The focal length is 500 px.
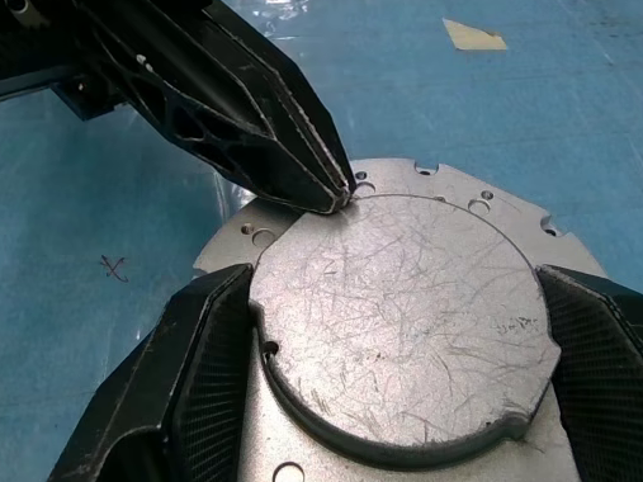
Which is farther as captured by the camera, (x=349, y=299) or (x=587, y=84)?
(x=587, y=84)

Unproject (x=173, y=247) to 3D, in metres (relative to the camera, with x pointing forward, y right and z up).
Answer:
(0.160, -0.047, -0.002)

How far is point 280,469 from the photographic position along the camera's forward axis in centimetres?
8.0

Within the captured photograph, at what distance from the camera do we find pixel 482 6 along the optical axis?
0.254m

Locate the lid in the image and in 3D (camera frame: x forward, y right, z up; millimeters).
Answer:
[402,324], at (89, 15, -15)

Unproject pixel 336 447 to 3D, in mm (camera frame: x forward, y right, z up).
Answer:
(79, 2, -33)

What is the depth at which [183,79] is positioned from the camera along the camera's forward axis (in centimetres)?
10.4

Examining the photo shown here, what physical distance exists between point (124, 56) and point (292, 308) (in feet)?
0.217

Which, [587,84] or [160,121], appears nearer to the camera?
[160,121]

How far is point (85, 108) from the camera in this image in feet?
0.442

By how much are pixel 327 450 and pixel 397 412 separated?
0.013 meters

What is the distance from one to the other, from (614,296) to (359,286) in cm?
4.3

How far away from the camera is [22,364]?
137 mm

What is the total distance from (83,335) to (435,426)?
106mm

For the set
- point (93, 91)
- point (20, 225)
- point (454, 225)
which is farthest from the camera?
point (20, 225)

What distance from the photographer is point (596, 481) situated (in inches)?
2.98

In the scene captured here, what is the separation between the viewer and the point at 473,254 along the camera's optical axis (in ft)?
0.323

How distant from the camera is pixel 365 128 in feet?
0.640
